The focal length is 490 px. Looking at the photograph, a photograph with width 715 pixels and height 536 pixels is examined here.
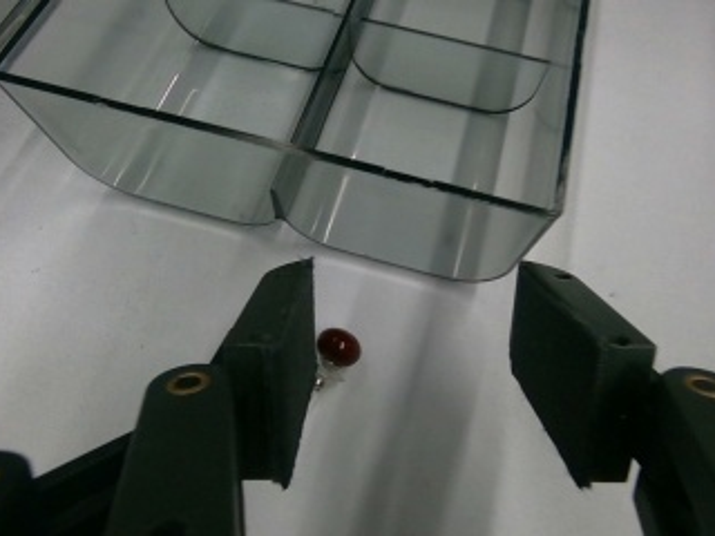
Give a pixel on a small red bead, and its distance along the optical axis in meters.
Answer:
[338, 345], 0.122 meters

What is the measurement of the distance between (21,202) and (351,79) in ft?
0.355

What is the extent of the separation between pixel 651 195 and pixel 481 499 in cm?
10.6

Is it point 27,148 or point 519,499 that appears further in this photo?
point 27,148

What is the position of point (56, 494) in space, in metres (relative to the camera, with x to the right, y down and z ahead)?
(-0.036, 0.027, 0.059)

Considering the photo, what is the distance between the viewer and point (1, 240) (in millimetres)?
141

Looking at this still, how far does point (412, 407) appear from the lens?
0.125 m

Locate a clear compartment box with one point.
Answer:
(403, 211)

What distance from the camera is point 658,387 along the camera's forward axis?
0.065 m

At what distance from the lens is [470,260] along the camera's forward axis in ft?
0.396

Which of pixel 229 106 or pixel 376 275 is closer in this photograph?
pixel 376 275

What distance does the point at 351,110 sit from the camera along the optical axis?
158 millimetres

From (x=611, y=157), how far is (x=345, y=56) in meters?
0.092

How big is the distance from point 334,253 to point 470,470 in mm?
68

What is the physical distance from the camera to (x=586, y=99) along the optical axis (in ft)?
0.536

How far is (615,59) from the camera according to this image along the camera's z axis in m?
0.170

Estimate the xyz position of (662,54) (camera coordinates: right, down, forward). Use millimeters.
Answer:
(111, -78, 171)

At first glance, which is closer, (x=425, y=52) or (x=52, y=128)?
(x=52, y=128)

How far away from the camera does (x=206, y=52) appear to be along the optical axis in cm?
16.6
